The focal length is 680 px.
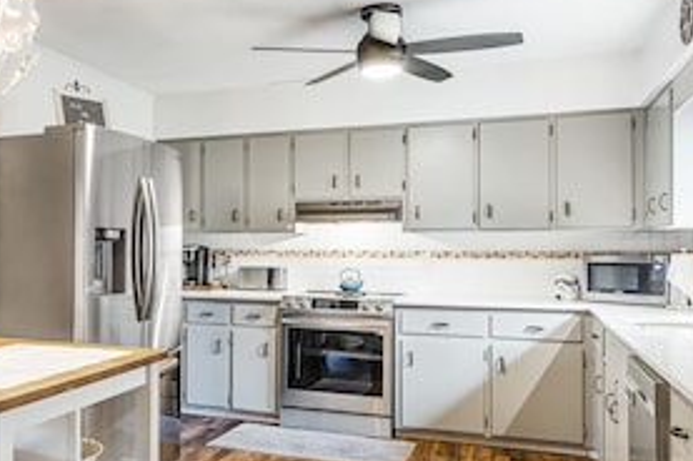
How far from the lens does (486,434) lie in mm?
4435

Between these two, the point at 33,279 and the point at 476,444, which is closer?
the point at 33,279

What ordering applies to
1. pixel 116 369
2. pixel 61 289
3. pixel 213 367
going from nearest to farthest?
pixel 116 369
pixel 61 289
pixel 213 367

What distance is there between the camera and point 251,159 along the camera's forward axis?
531 cm

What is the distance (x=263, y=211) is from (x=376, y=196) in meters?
0.88

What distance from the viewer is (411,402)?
4499 mm

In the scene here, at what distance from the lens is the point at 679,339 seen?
2860 mm

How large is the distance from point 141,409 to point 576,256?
3632mm

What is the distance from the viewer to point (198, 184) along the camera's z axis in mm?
5389

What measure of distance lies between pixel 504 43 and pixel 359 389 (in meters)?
2.35

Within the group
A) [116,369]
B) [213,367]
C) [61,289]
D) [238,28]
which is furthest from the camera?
[213,367]

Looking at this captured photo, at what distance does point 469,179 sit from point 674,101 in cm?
135

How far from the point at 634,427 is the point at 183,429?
115 inches

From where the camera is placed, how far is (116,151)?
10.8ft

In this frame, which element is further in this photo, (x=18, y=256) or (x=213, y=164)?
(x=213, y=164)

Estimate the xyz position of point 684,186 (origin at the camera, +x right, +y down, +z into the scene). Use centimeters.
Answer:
(175, -22, 396)

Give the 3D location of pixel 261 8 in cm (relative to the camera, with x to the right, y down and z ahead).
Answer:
(-48, -117, 362)

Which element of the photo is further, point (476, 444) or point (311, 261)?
point (311, 261)

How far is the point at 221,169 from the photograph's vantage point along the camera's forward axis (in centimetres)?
537

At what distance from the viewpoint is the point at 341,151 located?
16.9 feet

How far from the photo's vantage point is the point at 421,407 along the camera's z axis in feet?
14.7

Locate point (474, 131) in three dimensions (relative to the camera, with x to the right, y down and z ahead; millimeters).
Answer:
(837, -674, 4930)

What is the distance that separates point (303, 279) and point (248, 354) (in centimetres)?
90
